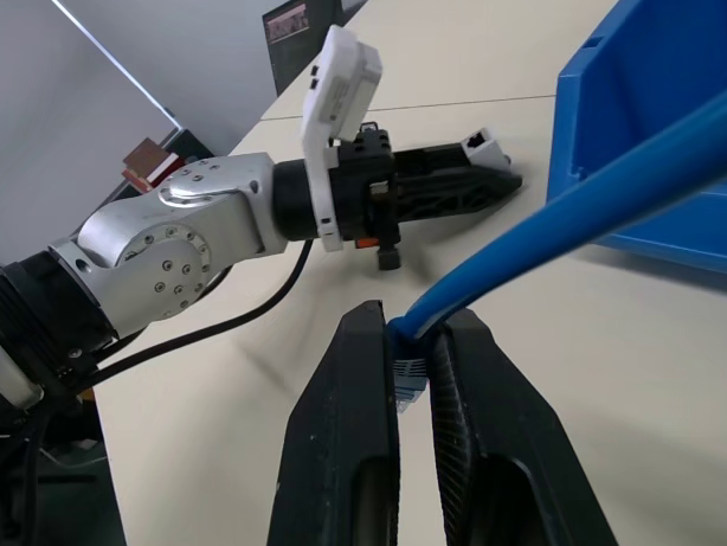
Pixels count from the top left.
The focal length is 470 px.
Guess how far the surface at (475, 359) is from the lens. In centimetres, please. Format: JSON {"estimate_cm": 7.2}
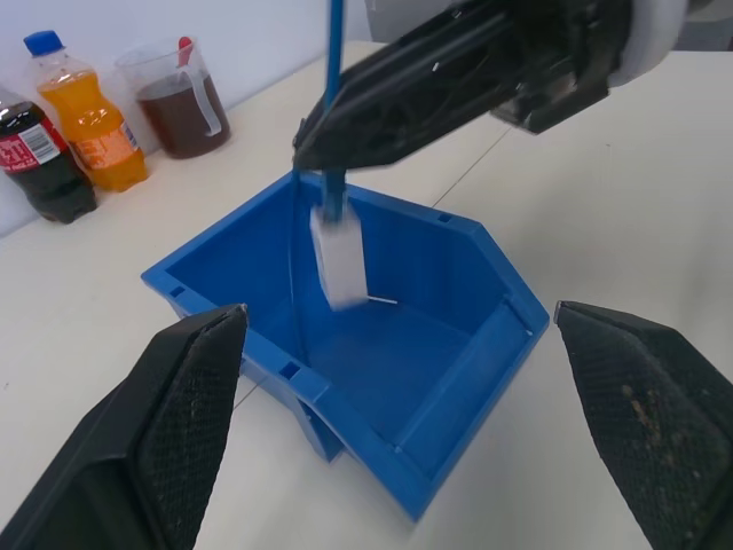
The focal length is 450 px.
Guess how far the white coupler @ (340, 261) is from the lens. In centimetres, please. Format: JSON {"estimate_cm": 18.0}
